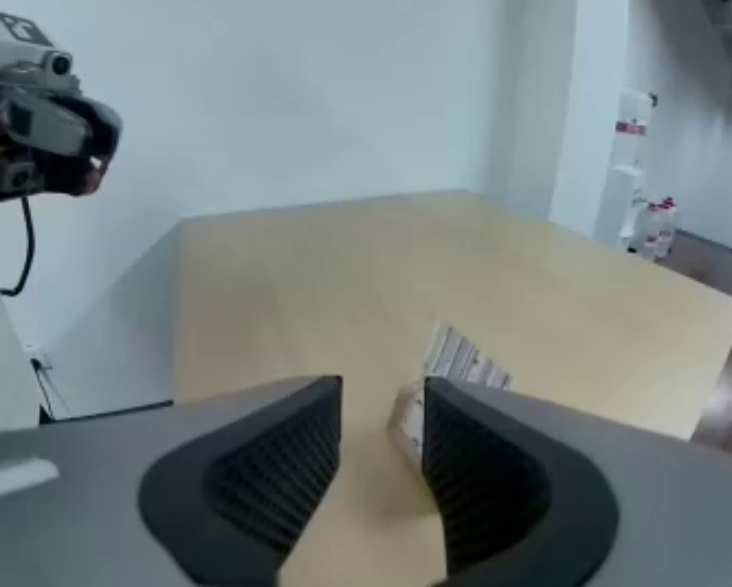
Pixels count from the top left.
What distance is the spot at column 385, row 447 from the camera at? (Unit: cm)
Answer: Approximately 33.3 centimeters.
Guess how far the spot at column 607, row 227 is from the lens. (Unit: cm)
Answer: The depth is 164.8 centimeters.
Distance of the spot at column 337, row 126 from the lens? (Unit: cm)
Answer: Estimated at 91.9 centimeters.
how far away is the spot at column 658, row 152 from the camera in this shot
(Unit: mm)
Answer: Somewhere near 2229 millimeters.
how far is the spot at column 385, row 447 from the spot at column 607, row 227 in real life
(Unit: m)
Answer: Looks like 1.977 meters.
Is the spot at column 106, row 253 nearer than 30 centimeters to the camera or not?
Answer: No
